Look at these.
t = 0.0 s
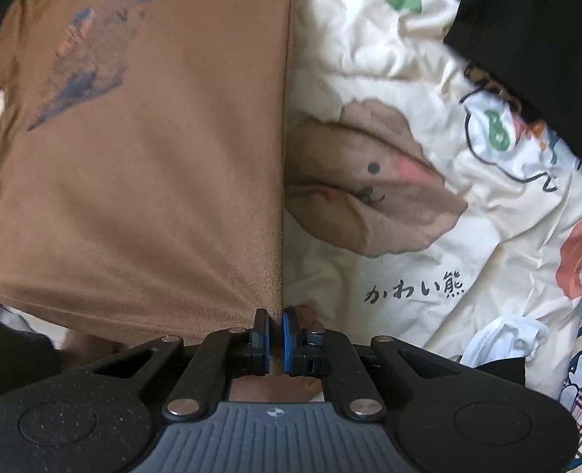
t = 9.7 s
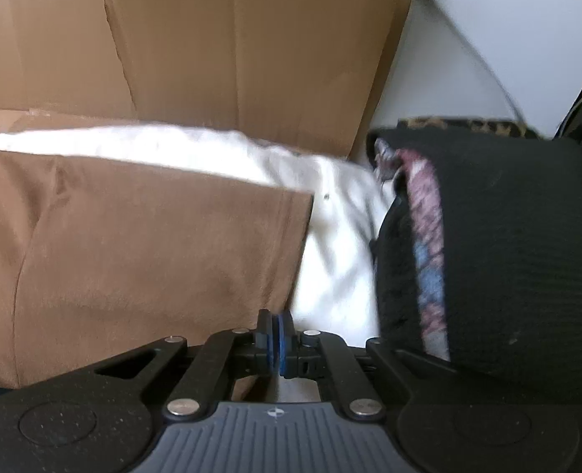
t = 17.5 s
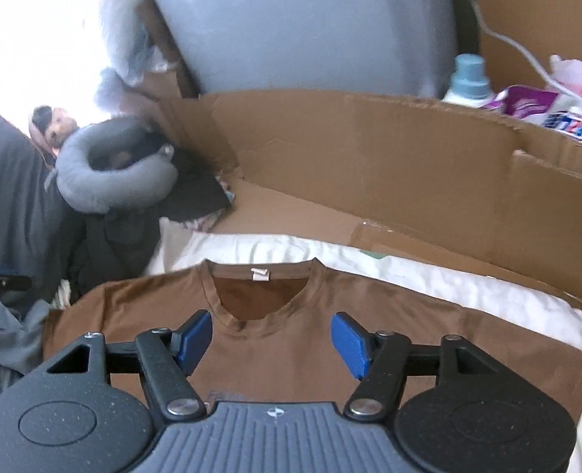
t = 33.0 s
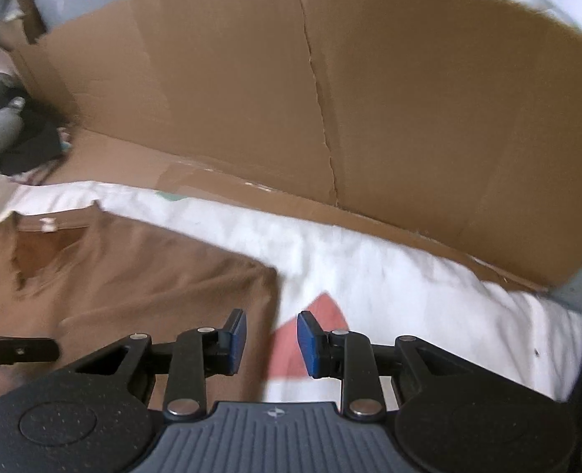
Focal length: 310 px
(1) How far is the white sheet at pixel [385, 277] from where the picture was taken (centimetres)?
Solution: 22.5 cm.
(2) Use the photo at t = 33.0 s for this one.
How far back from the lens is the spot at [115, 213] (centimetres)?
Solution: 30.6 cm.
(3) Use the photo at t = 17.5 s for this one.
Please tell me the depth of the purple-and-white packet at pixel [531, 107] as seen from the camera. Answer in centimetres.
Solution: 25.0 cm.
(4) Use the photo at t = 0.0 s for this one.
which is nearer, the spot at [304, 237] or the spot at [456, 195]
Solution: The spot at [456, 195].
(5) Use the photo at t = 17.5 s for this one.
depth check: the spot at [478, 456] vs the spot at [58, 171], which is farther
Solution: The spot at [58, 171].
